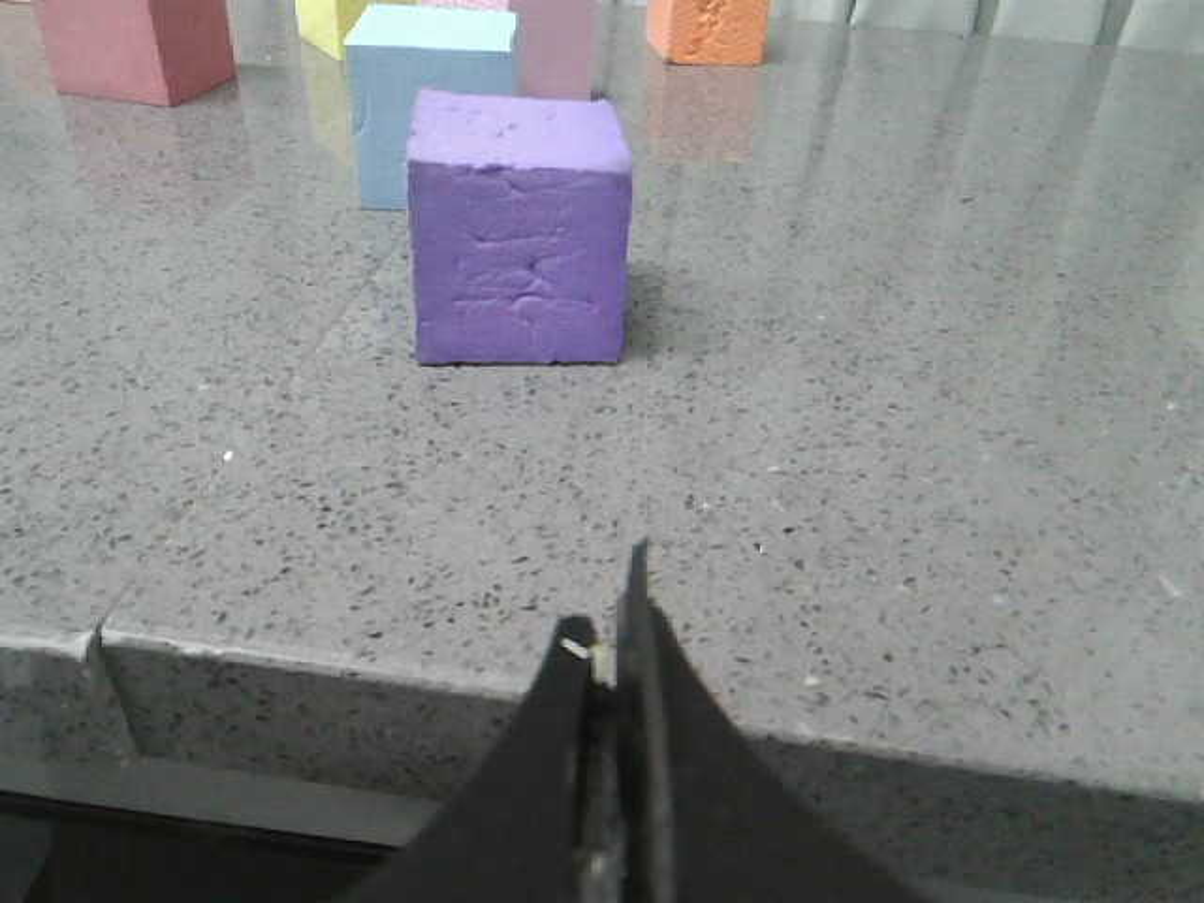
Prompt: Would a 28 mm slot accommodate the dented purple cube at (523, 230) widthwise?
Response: No

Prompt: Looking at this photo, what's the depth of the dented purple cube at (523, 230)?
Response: Depth: 0.244 m.

